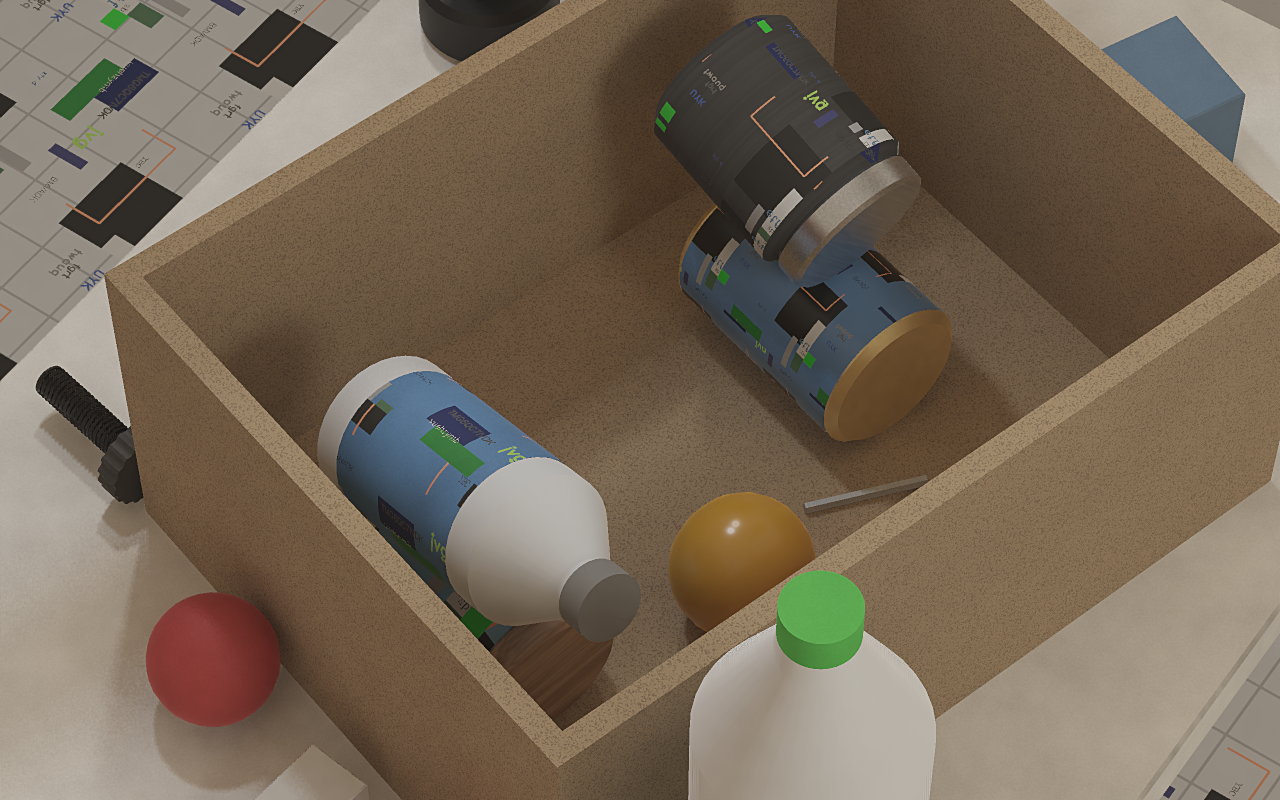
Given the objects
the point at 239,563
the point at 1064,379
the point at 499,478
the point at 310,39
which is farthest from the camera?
the point at 310,39

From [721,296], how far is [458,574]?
25.3 centimetres

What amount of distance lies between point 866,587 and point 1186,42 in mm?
410

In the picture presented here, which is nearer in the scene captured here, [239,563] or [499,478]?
[499,478]

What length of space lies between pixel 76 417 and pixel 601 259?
25.5 centimetres

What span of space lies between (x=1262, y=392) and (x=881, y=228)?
7.03 inches

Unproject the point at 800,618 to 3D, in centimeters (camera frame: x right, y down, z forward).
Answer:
(5.5, 7.4, 133.1)

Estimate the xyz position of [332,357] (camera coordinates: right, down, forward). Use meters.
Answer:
(-0.136, -0.019, 1.730)

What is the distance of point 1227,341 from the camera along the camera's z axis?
63.37 inches

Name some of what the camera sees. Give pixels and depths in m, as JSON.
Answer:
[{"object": "can", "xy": [823, 331], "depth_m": 1.706}, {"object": "jar", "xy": [786, 149], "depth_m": 1.658}]

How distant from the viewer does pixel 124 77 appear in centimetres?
291.5

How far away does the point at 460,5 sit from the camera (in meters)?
1.866

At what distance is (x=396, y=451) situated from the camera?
1.573 metres

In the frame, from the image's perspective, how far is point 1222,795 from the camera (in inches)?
100.37

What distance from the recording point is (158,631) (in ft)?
5.387

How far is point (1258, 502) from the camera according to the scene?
1.738 meters

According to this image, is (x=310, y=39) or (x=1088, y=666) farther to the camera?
(x=310, y=39)

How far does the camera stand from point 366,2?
2959 millimetres
